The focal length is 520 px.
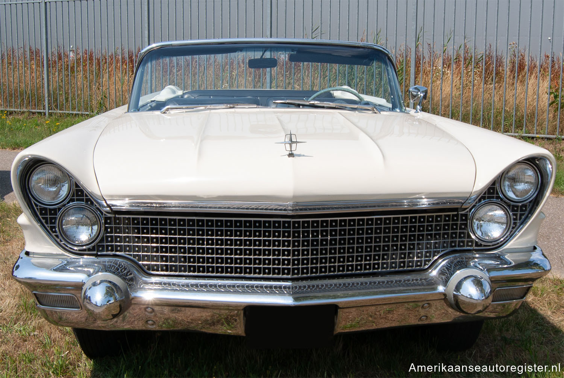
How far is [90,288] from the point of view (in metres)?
1.71

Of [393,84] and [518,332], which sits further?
[393,84]

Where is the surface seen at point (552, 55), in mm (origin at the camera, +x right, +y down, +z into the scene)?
(3667, -1812, 7062)

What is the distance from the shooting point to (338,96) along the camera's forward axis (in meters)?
3.16

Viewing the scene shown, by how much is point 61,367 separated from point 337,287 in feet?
4.00

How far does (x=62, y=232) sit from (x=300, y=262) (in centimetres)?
84

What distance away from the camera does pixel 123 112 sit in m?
2.95

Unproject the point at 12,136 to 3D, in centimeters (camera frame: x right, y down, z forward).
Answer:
(-404, -79, 781)

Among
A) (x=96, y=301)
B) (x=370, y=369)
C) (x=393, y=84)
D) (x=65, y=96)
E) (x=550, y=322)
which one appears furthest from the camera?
(x=65, y=96)

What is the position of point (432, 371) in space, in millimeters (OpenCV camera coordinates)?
(630, 759, 2176)

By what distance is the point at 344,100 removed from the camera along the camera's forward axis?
9.81 ft

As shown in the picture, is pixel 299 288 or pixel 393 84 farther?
pixel 393 84

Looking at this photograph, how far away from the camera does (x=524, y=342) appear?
2379 mm

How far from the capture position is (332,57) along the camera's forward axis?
3.15 meters

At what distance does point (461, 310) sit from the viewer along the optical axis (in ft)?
5.93

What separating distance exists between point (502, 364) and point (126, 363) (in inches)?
62.6

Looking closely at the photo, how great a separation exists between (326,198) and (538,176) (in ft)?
2.75

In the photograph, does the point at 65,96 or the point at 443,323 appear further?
the point at 65,96

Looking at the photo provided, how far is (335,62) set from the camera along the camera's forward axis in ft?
10.4

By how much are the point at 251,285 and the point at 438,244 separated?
0.70 meters

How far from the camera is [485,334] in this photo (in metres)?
2.52

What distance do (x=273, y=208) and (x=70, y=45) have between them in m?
9.16

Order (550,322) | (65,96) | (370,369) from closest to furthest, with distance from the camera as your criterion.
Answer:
(370,369)
(550,322)
(65,96)
